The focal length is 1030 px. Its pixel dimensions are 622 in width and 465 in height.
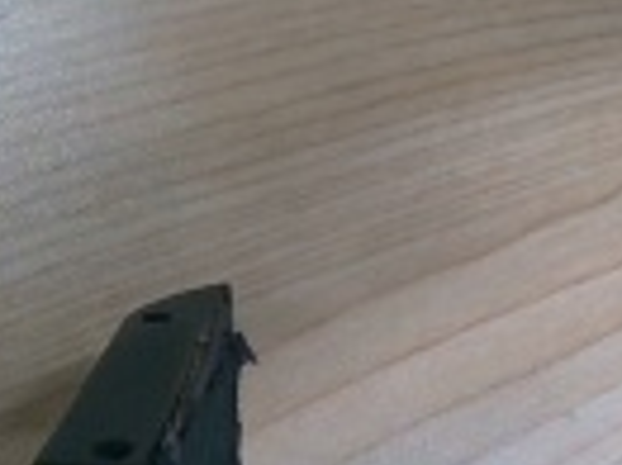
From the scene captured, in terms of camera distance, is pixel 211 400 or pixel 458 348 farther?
pixel 458 348

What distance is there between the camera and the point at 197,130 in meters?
0.125

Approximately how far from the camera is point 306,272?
5.11 inches

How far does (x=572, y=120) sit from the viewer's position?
14.9cm

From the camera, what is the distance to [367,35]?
0.445ft

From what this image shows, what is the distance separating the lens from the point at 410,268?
136 millimetres

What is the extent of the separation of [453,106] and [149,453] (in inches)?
3.19

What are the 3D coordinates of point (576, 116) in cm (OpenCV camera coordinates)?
(3.8, -1.6, 14.9)

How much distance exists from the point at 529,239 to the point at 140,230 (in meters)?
0.056

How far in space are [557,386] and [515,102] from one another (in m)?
0.041

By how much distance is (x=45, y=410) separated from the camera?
0.376 feet

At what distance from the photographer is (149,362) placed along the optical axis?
3.44 inches

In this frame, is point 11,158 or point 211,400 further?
point 11,158

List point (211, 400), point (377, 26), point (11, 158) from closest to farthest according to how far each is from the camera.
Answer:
point (211, 400)
point (11, 158)
point (377, 26)

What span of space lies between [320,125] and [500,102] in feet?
0.092

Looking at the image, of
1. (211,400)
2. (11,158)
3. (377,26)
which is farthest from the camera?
(377,26)

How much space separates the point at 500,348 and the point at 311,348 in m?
0.029

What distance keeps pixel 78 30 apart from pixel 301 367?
47 millimetres

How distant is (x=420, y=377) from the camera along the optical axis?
13.6 cm

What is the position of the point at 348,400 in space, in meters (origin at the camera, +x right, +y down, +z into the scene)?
(0.005, 0.022, 0.131)

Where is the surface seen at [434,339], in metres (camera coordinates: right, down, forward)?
(0.017, 0.014, 0.137)

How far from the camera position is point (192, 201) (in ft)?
0.407
